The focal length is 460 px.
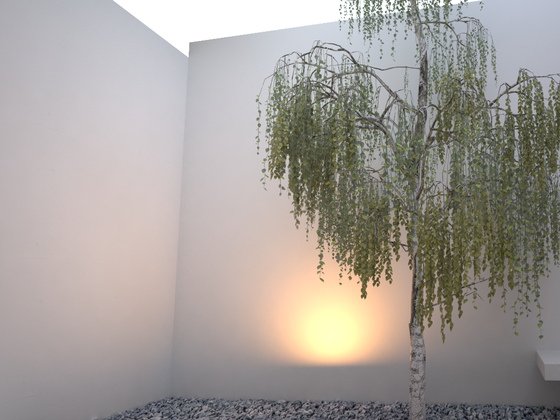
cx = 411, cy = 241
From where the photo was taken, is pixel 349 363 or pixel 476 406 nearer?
pixel 476 406

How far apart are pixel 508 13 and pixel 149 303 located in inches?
154

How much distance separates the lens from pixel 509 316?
363 cm

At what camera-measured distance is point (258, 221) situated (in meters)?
4.16

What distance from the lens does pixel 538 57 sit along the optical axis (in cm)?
383

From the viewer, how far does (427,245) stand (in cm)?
227

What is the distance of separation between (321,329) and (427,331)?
36.0 inches

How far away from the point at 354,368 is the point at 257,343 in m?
0.91

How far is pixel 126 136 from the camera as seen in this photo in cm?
373

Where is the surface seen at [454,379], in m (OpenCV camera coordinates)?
(0.38, 1.10, 3.66)

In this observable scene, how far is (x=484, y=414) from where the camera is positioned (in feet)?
10.9

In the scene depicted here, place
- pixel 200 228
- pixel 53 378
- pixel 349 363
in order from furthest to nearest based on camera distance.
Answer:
pixel 200 228 > pixel 349 363 > pixel 53 378

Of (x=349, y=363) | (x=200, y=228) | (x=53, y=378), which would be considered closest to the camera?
(x=53, y=378)

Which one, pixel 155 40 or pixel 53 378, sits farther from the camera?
pixel 155 40

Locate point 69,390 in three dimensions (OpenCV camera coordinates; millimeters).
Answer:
(-2334, 1035, 3180)

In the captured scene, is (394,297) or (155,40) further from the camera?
(155,40)

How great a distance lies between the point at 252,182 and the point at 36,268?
1.73m

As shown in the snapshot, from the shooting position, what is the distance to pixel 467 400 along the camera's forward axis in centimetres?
362

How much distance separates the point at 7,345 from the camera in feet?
9.15

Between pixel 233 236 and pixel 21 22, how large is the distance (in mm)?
2053

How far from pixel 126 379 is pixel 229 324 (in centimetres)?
86

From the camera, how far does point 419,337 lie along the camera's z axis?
3190 millimetres

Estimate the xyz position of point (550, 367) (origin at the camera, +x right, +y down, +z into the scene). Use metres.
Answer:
(0.90, 0.80, 2.89)
